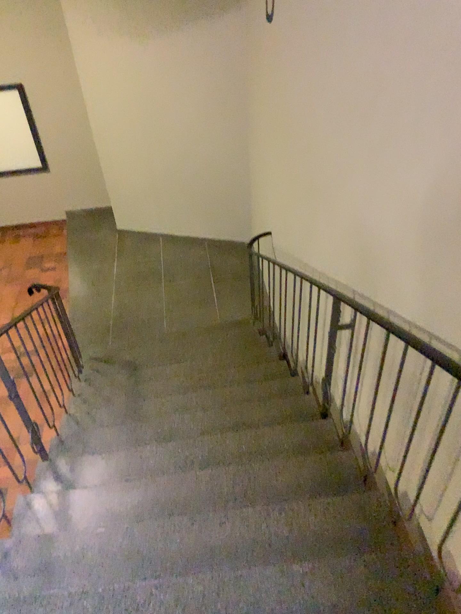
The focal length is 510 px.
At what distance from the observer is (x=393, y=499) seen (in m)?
2.15

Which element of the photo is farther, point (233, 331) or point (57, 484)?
point (233, 331)

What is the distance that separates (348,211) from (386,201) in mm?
515

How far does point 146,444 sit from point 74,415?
29.7 inches

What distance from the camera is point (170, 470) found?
101 inches

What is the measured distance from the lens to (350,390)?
9.18 feet

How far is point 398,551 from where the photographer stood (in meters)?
1.83

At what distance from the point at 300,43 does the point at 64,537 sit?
2793 mm

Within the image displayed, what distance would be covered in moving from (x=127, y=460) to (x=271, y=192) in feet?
8.97

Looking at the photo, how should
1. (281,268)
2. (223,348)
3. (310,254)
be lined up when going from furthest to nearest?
(223,348)
(281,268)
(310,254)

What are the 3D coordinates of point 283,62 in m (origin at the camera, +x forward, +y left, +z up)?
(3.38, -0.36, 1.58)

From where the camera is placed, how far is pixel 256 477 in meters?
2.40

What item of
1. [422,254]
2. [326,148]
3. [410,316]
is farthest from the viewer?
[326,148]

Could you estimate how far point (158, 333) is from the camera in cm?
494

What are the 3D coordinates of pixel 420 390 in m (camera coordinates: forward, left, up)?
(1.88, -0.70, -0.33)

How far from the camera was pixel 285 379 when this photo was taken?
3641mm

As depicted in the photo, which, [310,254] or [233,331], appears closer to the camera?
[310,254]

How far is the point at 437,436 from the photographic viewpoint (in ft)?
6.01

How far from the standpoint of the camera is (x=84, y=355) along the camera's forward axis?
460cm

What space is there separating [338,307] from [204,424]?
105 cm

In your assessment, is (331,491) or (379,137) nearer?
(379,137)

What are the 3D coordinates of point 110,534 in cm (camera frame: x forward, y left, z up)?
(211, 49, -97)

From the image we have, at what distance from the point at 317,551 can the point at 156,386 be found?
6.73ft
